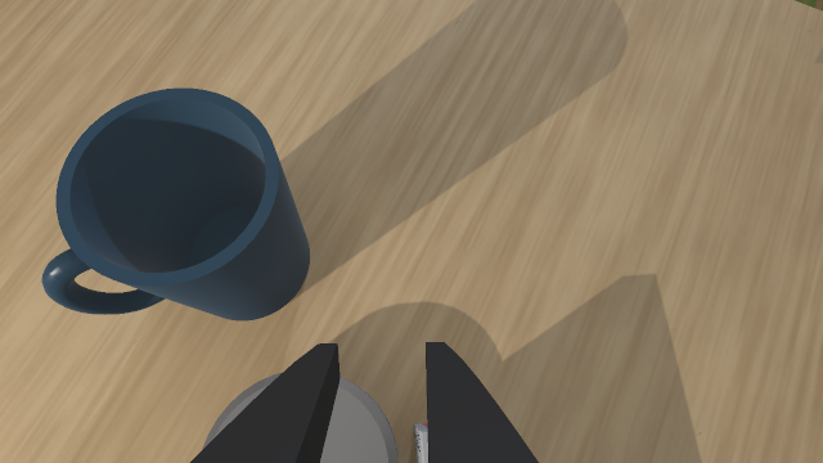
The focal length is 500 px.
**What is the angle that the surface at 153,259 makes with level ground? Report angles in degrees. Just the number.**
87

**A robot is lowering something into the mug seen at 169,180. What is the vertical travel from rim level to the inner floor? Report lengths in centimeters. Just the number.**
9.6

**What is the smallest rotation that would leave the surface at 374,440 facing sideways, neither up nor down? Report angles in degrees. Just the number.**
90

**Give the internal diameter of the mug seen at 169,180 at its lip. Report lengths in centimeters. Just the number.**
6.7

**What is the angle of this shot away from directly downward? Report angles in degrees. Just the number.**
19

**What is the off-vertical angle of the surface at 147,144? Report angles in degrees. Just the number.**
3

